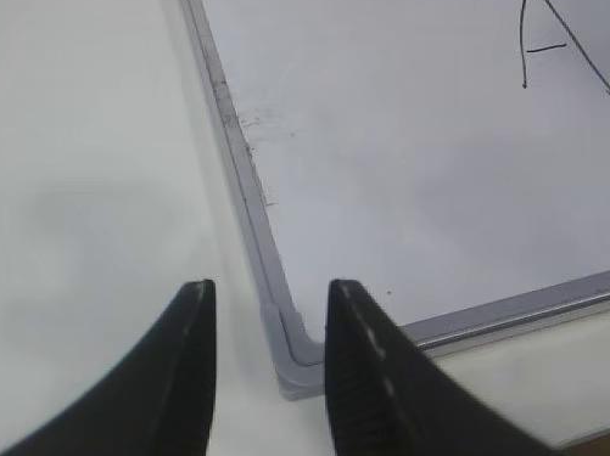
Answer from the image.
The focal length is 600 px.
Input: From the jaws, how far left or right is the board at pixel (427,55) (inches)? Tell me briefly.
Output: 4.6 inches to the right, more or less.
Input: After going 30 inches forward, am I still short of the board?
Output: No
